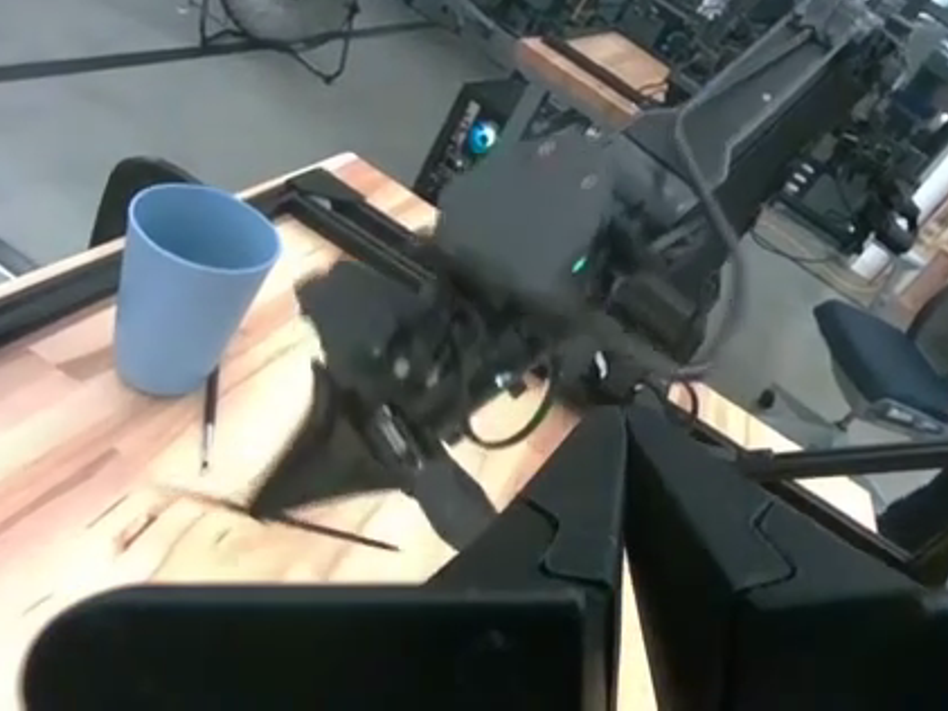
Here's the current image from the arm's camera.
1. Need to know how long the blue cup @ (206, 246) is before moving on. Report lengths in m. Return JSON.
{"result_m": 0.136}
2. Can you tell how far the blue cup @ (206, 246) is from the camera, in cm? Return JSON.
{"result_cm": 47.7}
